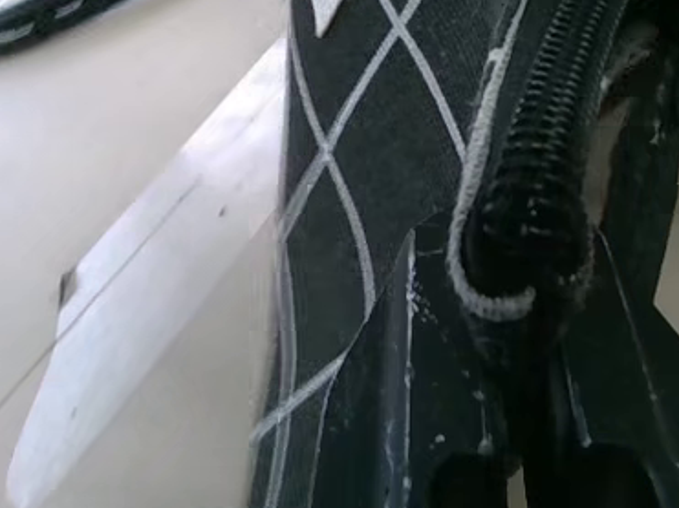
The straight-line distance between pixel (21, 360) and the grid pouch at (387, 94) is 0.15 metres.
For the grid pouch at (387, 94) versus pixel (147, 4), the deeper object is pixel (147, 4).
The camera depth at pixel (657, 333) is 0.06 metres.
Relative to the camera, pixel (571, 103) sits at a depth of 0.07 metres.
The distance from the camera to pixel (68, 368) is 0.21 metres.
The distance between the lens and pixel (6, 404) is 0.21 metres.
The photo places pixel (590, 384) at a depth of 0.06 metres.
